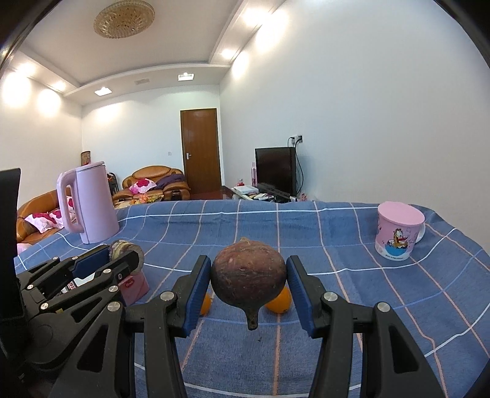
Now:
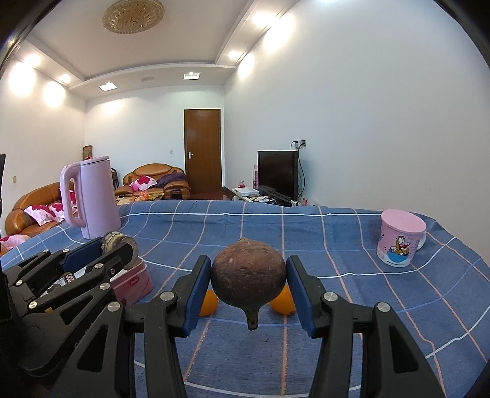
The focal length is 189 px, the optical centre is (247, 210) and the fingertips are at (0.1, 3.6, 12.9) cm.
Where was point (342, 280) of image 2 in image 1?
[338, 276]
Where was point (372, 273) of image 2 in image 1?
[370, 268]
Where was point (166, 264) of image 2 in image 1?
[161, 266]
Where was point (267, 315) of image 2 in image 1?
[261, 313]
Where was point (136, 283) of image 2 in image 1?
[131, 285]
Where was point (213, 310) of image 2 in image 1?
[207, 310]
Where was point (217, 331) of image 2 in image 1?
[210, 330]
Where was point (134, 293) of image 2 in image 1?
[130, 294]
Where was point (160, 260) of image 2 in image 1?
[157, 262]
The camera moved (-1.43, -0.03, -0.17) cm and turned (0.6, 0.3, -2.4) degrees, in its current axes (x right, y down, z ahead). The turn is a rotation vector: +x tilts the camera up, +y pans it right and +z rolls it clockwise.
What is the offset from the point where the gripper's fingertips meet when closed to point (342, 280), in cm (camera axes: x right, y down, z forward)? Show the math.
In image 1: (338, 276)
Lens distortion: too large to triangulate
Depth ~ 24.7 cm
Right of the camera ~ 14.5 cm
Down from the camera ~ 10.7 cm
From the fingertips = (right, down, depth) - fingertips = (14.5, 10.7, 24.7) - (0.1, 3.6, 12.9) = (14.4, 7.1, 11.8) cm
Between the fingers? no
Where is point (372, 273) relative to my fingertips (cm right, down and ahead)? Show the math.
In image 1: (370, 268)
Lens distortion: too large to triangulate
Depth ~ 25.6 cm
Right of the camera ~ 21.4 cm
Down from the camera ~ 10.7 cm
From the fingertips = (right, down, depth) - fingertips = (21.4, 10.7, 25.6) - (0.1, 3.6, 12.9) = (21.3, 7.1, 12.7) cm
Between the fingers? no
